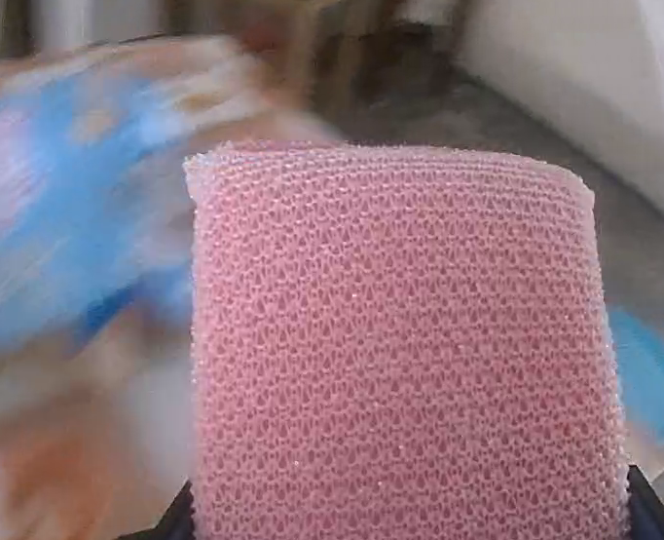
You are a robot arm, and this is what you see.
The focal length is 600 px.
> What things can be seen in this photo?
A pink mesh sponge, dark gripper tips, a blurred multicoloured patterned surface, a grey floor and a pale wall-like surface are in view.
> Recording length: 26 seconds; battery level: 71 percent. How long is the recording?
The recording is 26 seconds long.
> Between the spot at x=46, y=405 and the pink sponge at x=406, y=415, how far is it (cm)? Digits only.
19.5
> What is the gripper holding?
The gripper is holding a pink sponge with a mesh surface.
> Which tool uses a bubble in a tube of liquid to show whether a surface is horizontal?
A spirit level uses a bubble in liquid to show whether a surface is horizontal.
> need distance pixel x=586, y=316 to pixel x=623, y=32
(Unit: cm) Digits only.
173.4
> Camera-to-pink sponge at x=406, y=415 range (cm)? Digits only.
9.2
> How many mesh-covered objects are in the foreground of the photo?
There is one mesh-covered object in the foreground.
